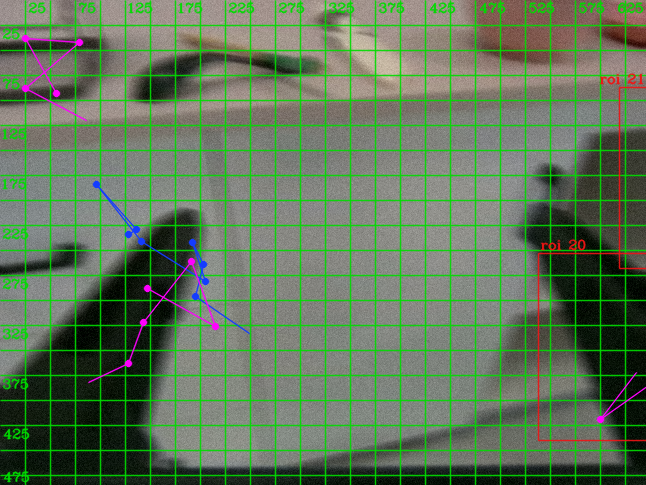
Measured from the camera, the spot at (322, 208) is 44.8cm away.
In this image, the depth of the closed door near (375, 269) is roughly 51.8cm.
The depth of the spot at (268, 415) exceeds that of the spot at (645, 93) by 23.7cm.
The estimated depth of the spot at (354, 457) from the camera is 89.1cm.
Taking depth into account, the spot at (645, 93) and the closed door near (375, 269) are 32.4cm apart.
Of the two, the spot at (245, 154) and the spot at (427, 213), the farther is the spot at (427, 213).
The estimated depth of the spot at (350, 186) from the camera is 43.8cm.
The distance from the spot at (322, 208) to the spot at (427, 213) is 11.8cm.
